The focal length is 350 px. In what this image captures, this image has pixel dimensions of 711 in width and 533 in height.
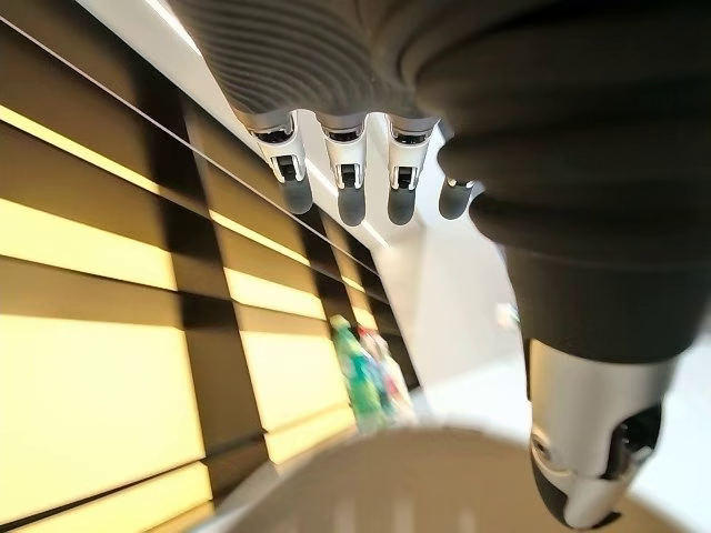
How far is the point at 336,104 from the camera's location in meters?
0.093

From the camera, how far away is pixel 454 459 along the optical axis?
0.202 m

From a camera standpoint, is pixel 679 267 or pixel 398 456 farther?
pixel 398 456

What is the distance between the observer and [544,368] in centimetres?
7.5

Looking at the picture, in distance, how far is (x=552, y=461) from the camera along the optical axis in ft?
0.268

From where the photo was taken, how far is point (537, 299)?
6.9cm

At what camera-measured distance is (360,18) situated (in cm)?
6.3

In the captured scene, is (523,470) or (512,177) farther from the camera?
(523,470)

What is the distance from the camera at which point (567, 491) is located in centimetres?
8.2

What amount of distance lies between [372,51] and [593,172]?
0.046 m

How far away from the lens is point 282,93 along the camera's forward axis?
0.295 feet

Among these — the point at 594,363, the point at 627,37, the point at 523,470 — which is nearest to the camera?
the point at 627,37

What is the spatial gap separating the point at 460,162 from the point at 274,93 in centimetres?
5.4

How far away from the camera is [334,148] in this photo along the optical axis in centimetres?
14.9

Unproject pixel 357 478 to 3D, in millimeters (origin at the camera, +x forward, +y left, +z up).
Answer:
(207, 4, -114)

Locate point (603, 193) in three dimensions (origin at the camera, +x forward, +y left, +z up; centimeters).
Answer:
(5.5, -3.8, 1.5)

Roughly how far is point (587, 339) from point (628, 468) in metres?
0.033

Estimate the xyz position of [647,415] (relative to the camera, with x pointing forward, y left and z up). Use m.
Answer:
(0.069, -0.057, -0.026)

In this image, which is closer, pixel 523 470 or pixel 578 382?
pixel 578 382

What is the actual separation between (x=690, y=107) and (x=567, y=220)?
2.1 centimetres

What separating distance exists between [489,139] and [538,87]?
10 mm

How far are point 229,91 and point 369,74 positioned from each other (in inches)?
1.57

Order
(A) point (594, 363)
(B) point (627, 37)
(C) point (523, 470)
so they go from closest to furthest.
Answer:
(B) point (627, 37) < (A) point (594, 363) < (C) point (523, 470)
